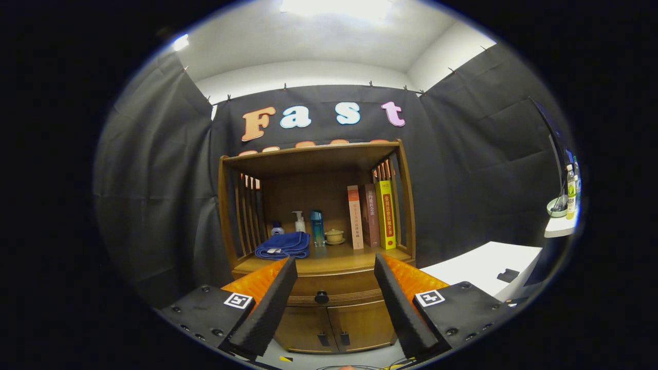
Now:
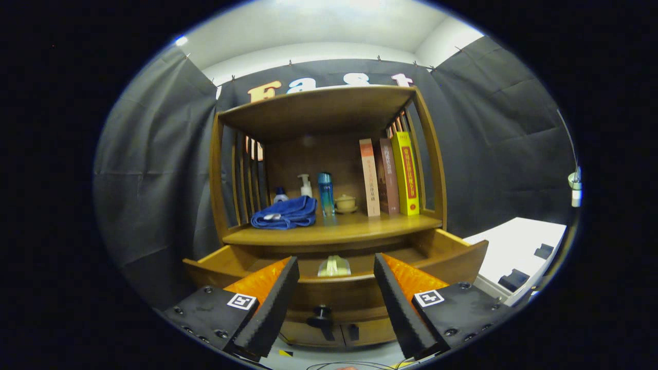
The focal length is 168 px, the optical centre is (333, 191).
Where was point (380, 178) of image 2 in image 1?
[364, 218]
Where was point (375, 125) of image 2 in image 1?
[362, 167]
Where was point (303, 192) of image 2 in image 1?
[297, 226]
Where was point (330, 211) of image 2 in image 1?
[321, 243]
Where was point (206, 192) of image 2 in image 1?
[203, 215]
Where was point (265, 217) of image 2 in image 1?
[268, 250]
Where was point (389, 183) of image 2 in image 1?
[372, 223]
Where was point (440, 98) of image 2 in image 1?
[426, 126]
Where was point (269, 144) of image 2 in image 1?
[266, 180]
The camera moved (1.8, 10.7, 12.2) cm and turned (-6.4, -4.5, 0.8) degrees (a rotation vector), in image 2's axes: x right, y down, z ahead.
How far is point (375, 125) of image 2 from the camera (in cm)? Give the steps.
Same point in image 1: (362, 167)
Lens distortion: too large to triangulate
Depth by eye ≈ 69.3 cm
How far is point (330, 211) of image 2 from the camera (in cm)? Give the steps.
Same point in image 1: (321, 243)
Lens distortion: too large to triangulate
Depth by eye ≈ 72.2 cm
